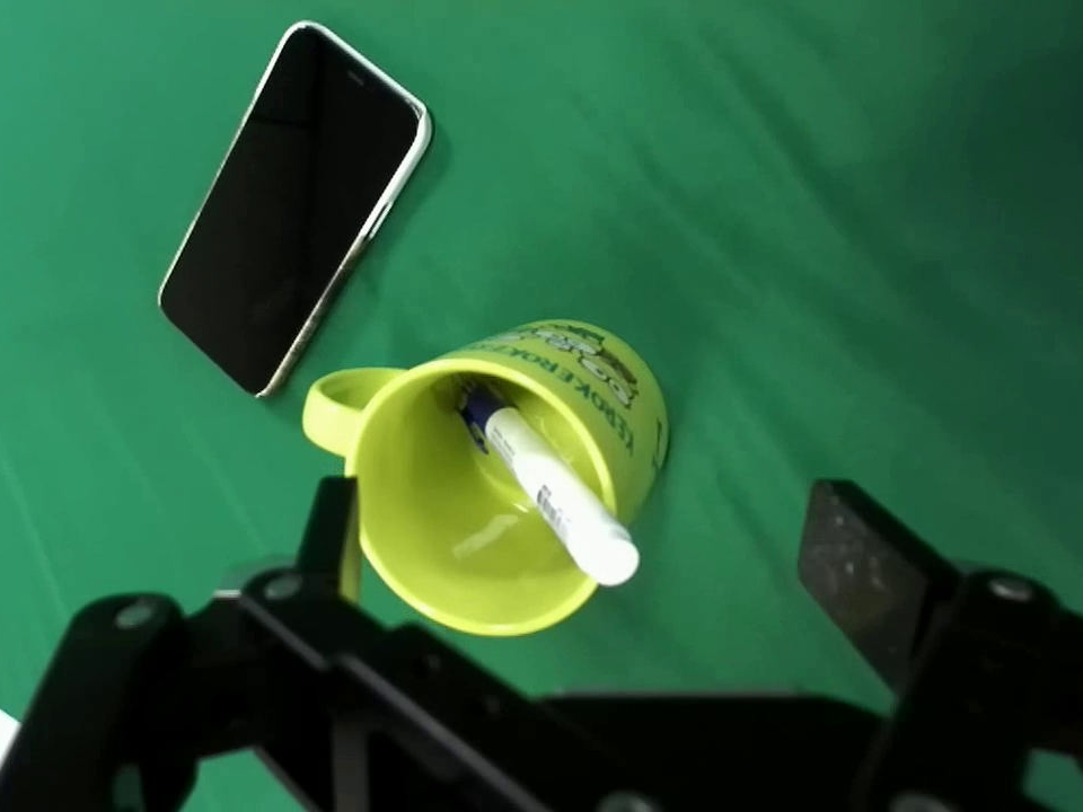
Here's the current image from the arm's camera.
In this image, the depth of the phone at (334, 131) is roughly thirteen inches.
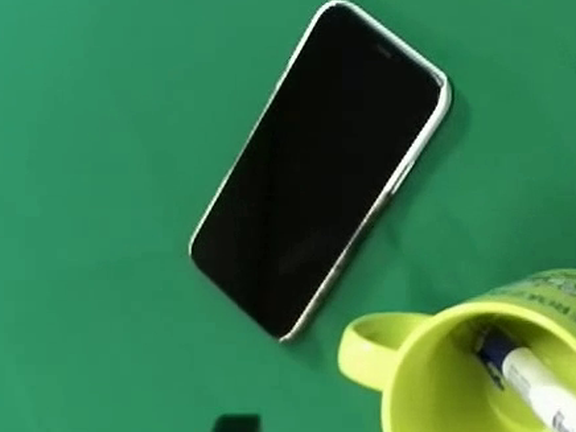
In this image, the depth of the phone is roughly seventeen inches.
